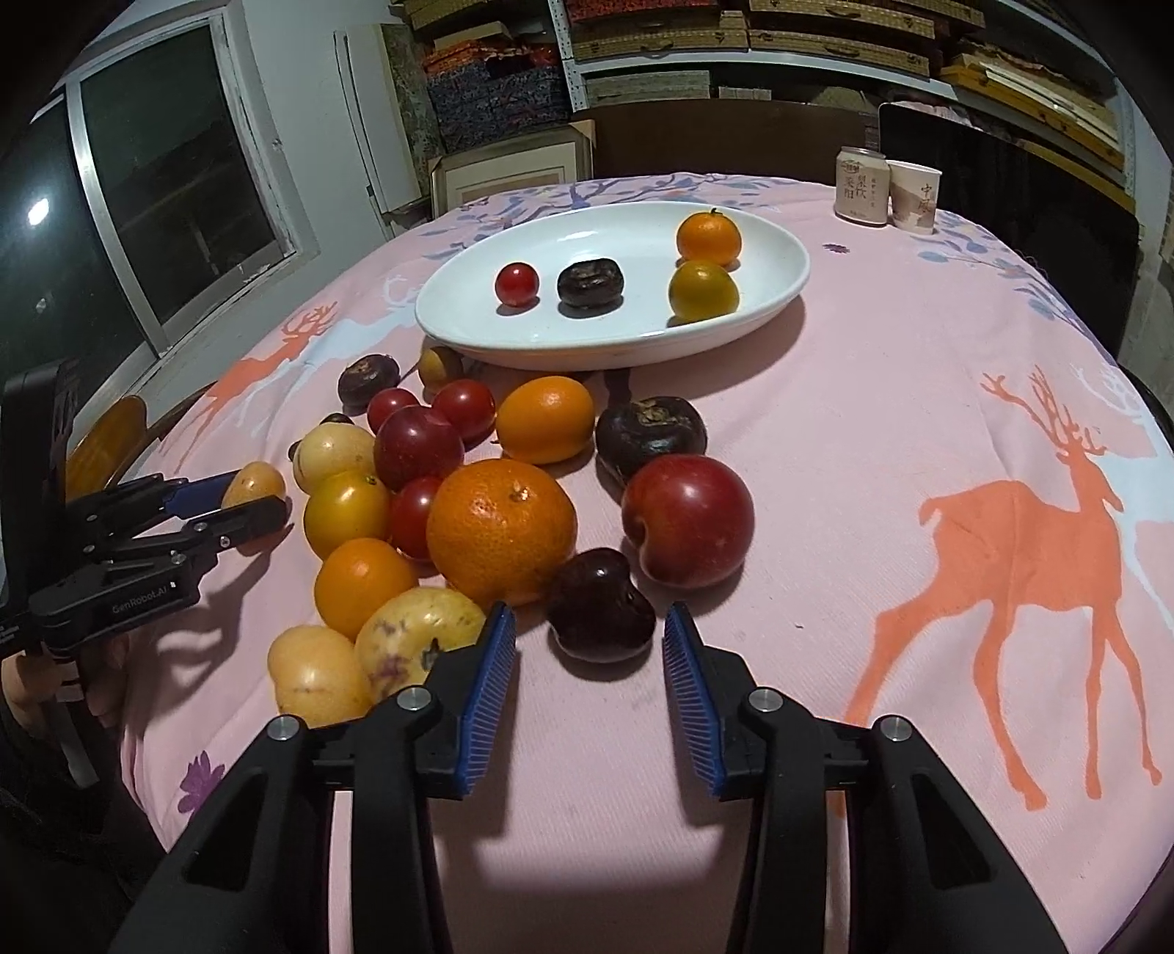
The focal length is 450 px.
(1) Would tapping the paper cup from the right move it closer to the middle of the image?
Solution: yes
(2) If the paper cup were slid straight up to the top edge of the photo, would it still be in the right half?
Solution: yes
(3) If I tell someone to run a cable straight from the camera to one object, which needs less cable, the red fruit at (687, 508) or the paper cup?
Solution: the red fruit
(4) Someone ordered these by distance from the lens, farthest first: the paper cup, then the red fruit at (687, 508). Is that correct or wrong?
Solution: correct
